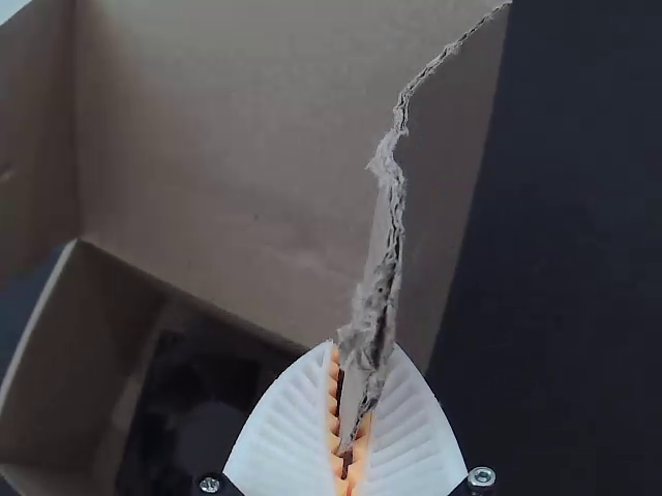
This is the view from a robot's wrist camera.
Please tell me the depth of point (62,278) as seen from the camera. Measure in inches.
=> It's about 9.0in away.
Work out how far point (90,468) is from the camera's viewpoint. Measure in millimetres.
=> About 282mm.
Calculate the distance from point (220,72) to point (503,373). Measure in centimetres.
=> Just about 18.5cm.
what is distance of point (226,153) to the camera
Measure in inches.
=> It's roughly 7.9in from the lens.
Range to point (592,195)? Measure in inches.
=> Maybe 11.1in.
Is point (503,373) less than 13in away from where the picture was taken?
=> Yes.
